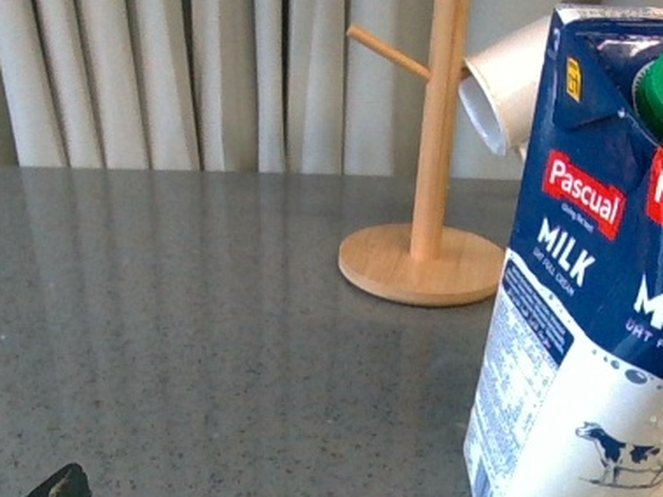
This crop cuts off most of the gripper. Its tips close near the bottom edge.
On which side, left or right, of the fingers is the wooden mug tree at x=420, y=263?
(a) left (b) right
b
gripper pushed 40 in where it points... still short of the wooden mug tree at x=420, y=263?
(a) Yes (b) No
b
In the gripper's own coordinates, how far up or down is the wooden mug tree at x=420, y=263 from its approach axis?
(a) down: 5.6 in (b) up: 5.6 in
a
